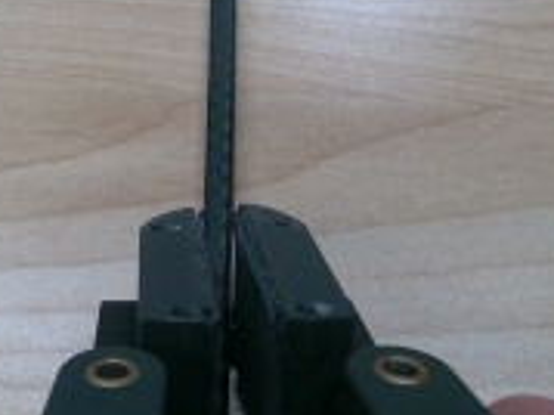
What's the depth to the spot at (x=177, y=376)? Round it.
It's roughly 3 inches from the lens.
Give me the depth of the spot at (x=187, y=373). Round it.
Roughly 3 inches from the viewpoint.
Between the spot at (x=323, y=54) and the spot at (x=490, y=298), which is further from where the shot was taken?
It's the spot at (x=323, y=54).
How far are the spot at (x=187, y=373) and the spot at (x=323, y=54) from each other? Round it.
I get 3 inches.
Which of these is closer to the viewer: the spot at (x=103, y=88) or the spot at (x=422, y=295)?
The spot at (x=422, y=295), it seems.
